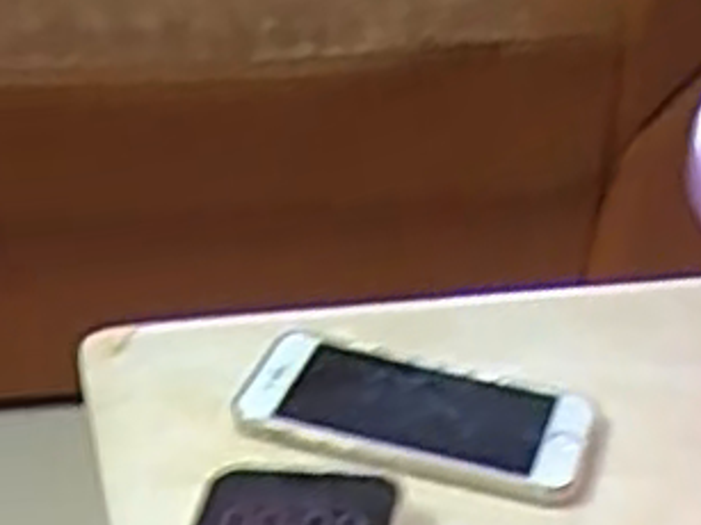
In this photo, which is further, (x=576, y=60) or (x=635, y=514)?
(x=576, y=60)

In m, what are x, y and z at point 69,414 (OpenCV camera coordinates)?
(-0.254, 0.138, 1.296)

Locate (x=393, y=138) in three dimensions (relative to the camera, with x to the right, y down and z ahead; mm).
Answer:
(36, -101, 1191)

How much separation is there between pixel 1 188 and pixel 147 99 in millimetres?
146

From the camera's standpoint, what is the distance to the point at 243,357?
1.977 ft

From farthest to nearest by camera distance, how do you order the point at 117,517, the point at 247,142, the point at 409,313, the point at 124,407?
the point at 247,142 → the point at 409,313 → the point at 124,407 → the point at 117,517

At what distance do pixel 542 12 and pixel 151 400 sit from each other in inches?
30.82

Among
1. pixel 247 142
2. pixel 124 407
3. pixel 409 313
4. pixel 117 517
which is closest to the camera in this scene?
pixel 117 517

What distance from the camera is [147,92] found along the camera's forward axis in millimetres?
1111

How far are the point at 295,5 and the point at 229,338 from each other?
57.2cm

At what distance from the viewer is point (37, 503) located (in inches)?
51.10

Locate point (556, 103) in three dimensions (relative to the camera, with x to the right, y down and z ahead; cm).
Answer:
(17.4, -13.3, 121.8)

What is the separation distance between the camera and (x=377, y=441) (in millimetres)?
542

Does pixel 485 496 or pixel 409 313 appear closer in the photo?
pixel 485 496

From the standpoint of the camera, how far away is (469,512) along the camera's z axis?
521mm

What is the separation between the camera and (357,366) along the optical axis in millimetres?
586

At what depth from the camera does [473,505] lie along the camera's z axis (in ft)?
1.715

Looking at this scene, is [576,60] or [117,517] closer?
[117,517]

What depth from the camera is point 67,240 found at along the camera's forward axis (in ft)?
3.966

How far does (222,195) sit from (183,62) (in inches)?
4.42

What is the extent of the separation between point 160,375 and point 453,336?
0.135 meters

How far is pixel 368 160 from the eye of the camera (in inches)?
47.18

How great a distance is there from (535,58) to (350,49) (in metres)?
0.158
